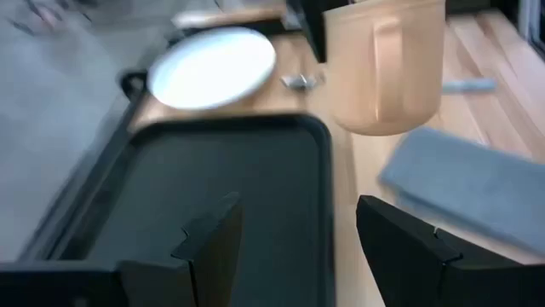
Query: Relative to the handle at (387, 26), does the gripper go toward or away from it when sliding slightly right in the camera's view?
Result: Toward
Query: If this photo were printed on thin paper and viewed from the front, which side would the handle be on, left or right?
Result: Right
